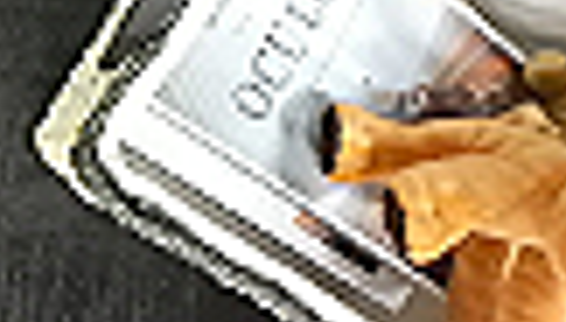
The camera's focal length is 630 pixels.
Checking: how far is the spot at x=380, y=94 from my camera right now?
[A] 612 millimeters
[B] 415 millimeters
[B] 415 millimeters
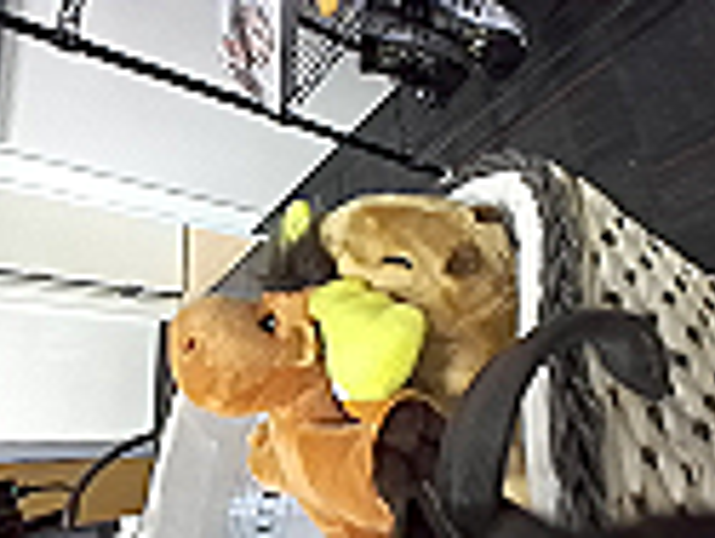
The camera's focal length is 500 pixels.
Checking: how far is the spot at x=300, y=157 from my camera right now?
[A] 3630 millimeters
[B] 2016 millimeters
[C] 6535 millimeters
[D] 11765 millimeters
[B] 2016 millimeters
